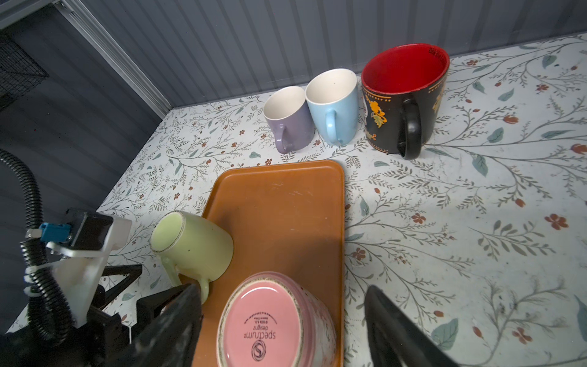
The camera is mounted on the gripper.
Input: Tell me, which is farther from the gripper's fingertips: the pink mug near (x=272, y=324) or the black mug near (x=399, y=98)?
Output: the black mug
Input: When the black mug near (x=399, y=98) is moved to the orange tray near (x=286, y=196), does it go right or left in the photo?
Output: left
Input: If the blue mug near (x=334, y=104) stays put, does the pink mug near (x=272, y=324) need a nudge closer to the camera or farther from the camera to meet it?
Output: farther
